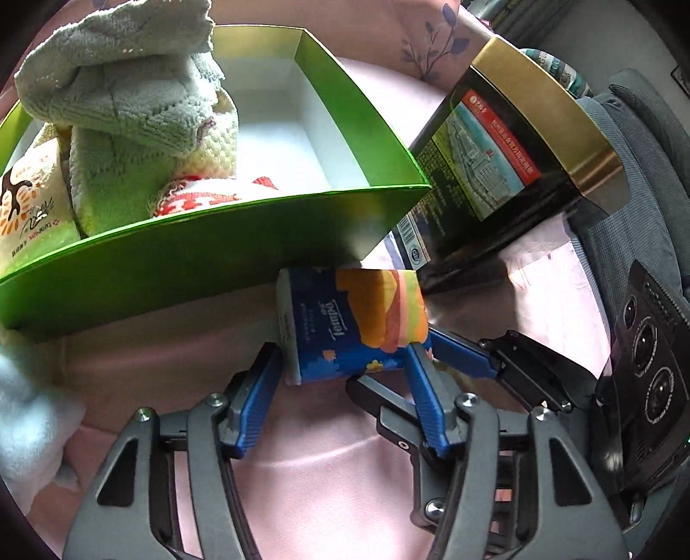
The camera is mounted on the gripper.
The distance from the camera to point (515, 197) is 9.4 cm.
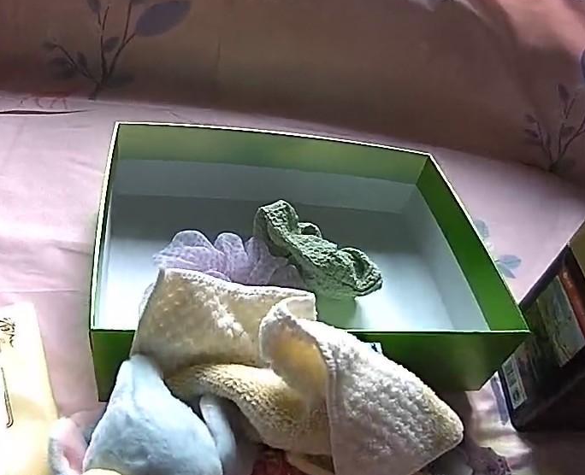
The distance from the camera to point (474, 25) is 59.8 cm.
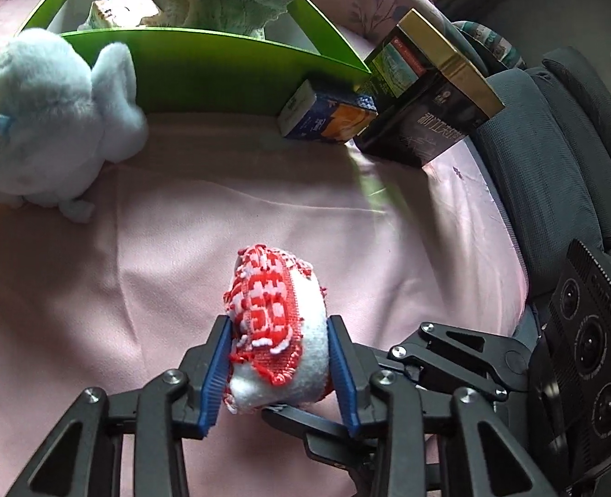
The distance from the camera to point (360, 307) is 18.9 cm.
